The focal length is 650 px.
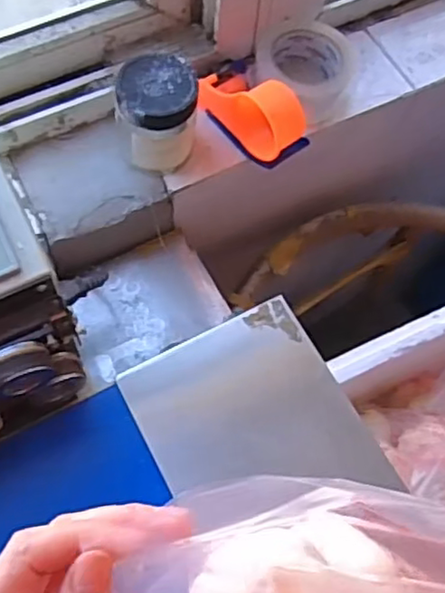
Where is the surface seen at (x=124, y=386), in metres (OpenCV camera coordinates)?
(-0.079, 0.072, 0.518)

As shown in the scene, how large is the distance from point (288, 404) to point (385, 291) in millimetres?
761

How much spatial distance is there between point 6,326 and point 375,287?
0.89m

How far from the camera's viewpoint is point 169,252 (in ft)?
2.45

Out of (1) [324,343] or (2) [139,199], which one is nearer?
(2) [139,199]

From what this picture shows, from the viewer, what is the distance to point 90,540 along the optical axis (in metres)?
0.24

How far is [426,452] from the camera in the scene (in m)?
0.76

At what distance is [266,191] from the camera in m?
1.08

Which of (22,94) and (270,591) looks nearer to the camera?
(270,591)

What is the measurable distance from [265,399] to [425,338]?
1.074 ft

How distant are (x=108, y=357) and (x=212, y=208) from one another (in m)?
0.44

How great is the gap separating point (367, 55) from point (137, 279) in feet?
1.33

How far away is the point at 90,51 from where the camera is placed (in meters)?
0.72

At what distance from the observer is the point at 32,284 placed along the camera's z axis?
43.6 cm

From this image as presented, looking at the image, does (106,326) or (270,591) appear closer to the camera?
(270,591)

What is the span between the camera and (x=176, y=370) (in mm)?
535

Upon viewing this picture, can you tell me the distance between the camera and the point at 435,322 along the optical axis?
80.8cm

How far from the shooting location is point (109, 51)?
734 millimetres

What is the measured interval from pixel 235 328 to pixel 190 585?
237 millimetres

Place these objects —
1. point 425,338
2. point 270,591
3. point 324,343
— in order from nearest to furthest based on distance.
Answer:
point 270,591, point 425,338, point 324,343

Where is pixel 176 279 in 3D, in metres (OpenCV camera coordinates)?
(-0.053, -0.020, 0.740)

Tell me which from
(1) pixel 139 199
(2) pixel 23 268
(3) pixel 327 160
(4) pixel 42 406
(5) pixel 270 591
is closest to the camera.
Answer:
(5) pixel 270 591

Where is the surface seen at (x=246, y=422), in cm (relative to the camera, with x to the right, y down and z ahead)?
(1.9, 10.3, 54.0)
